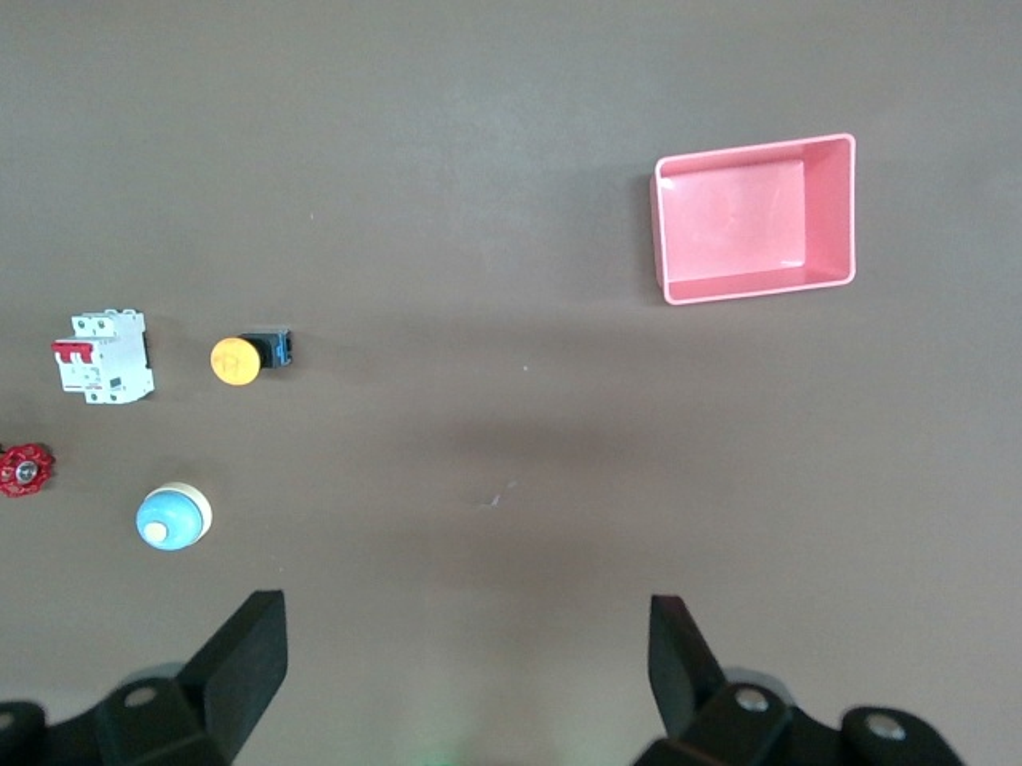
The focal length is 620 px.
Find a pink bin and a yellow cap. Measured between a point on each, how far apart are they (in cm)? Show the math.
Pink bin: at (751, 219), depth ≈ 52.2 cm
Yellow cap: at (235, 363), depth ≈ 48.5 cm
Gap across the image ≈ 43.8 cm
Depth gap = 52.2 - 48.5 = 3.7 cm
Total distance = √(gap across the image² + depth gap²) = √(43.8² + 3.7²) = 44.0 cm
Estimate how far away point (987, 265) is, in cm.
52.6
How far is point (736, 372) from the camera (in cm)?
55.8
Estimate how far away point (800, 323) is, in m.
0.545
